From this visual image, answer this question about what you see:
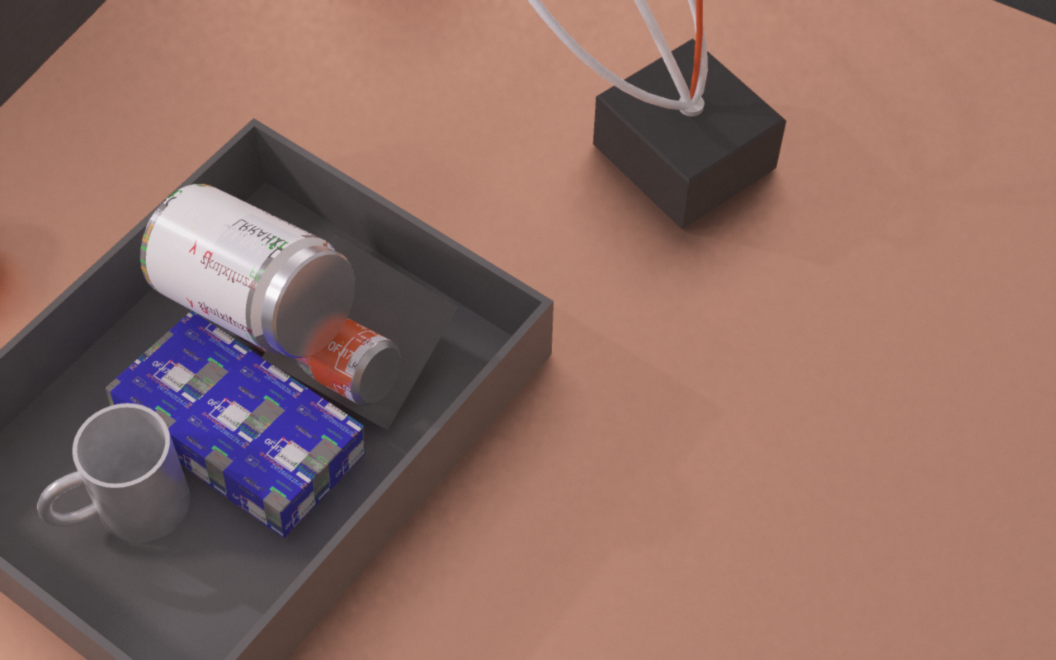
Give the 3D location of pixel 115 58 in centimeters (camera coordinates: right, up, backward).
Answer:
(-36.8, 24.2, -144.9)

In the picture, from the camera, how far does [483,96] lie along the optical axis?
56.26 inches

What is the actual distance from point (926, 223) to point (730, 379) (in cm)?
23.2

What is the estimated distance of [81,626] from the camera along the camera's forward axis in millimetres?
1072

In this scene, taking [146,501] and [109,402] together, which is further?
[109,402]

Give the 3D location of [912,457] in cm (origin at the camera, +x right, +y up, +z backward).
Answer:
(29.2, -9.7, -123.3)

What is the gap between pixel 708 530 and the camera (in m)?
1.198

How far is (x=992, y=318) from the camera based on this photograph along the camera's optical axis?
1304 millimetres

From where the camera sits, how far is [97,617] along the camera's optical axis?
3.782ft

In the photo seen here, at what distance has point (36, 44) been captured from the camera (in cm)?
192.9

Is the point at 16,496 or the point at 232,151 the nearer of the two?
the point at 16,496

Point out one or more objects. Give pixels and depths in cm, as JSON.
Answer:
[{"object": "jar", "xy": [247, 271], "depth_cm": 113.7}]

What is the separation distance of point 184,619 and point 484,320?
33.1 centimetres

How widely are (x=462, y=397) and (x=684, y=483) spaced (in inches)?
7.24

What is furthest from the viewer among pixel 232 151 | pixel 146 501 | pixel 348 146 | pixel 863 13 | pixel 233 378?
pixel 863 13

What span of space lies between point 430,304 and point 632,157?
23.1 cm

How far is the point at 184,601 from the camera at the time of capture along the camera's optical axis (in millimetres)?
1160

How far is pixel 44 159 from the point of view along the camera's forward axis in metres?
1.385
